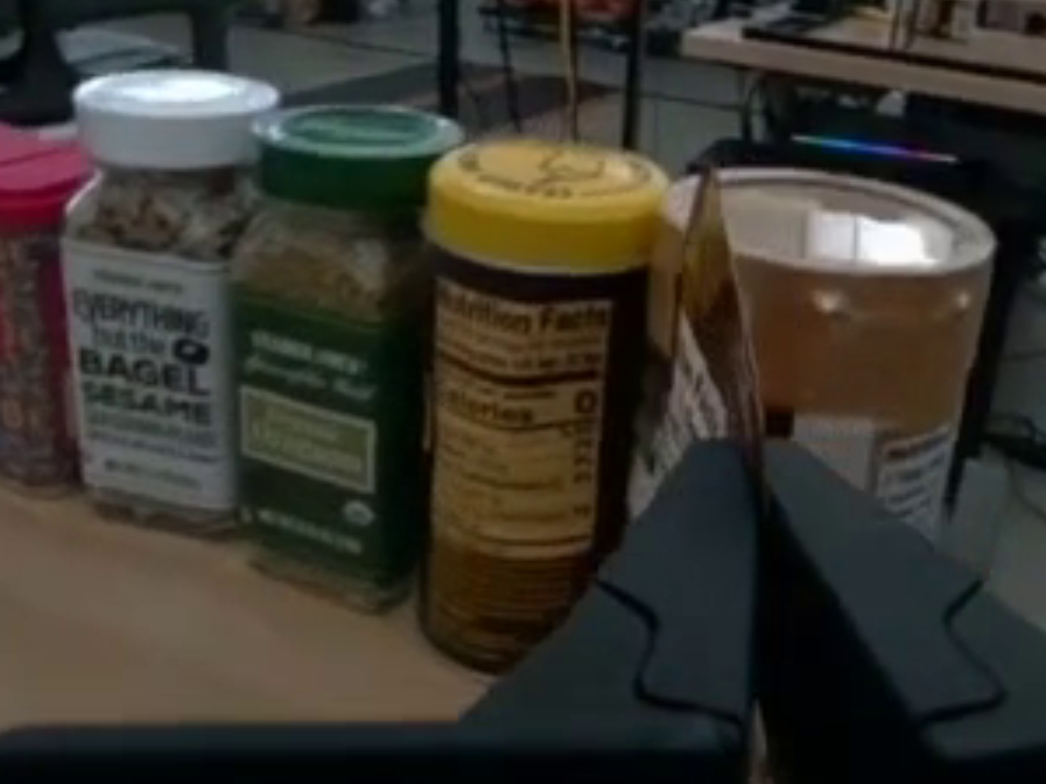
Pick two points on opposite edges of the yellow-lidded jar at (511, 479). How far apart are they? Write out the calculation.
Actual size: about 10.8 cm
Edges: (488, 666), (553, 145)
Size in the image = sqrt((553 - 488)^2 + (666 - 145)^2) = 525 px
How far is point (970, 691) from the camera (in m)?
0.061
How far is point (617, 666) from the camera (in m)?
0.064
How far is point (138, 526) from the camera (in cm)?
27.9
